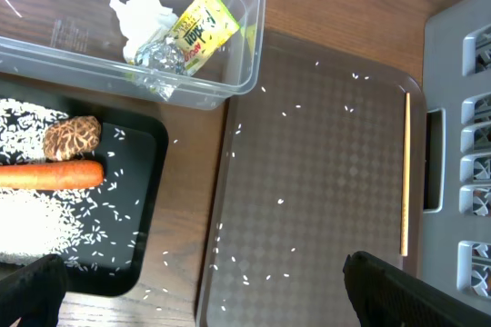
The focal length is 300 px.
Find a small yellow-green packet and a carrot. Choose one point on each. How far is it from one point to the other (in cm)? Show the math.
Small yellow-green packet: pixel (205, 26), depth ≈ 33.3 cm
Carrot: pixel (68, 175), depth ≈ 30.0 cm
Gap in the image plane ≈ 21.8 cm
Depth gap = 33.3 - 30.0 = 3.3 cm
Straight-line distance = √(gap in the image plane² + depth gap²) = √(21.8² + 3.3²) = 22.0 cm
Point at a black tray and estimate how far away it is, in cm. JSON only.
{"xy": [141, 151], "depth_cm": 34.0}
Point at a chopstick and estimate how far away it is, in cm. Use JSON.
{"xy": [407, 104], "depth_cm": 43.5}
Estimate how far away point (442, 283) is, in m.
0.371
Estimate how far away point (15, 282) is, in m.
0.071
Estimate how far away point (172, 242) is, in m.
0.341
